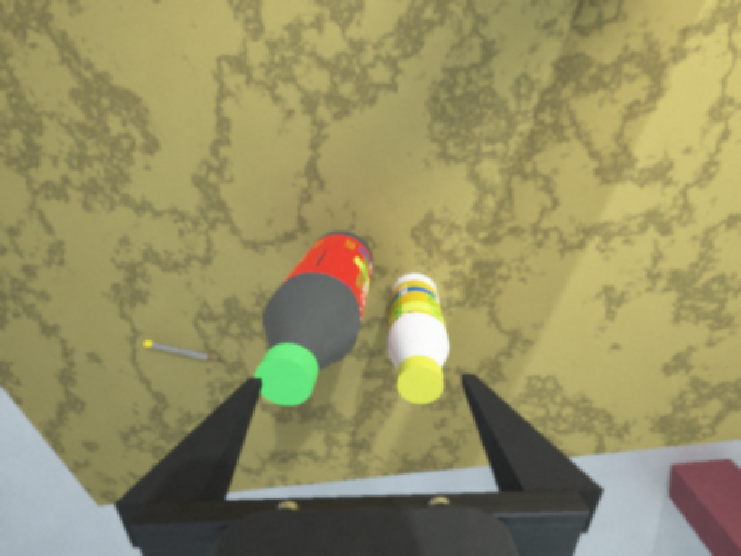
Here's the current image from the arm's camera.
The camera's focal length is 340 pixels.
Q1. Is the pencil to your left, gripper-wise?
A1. yes

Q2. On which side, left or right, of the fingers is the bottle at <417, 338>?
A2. right

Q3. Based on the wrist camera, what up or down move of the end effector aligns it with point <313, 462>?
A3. down: 31.4 centimeters

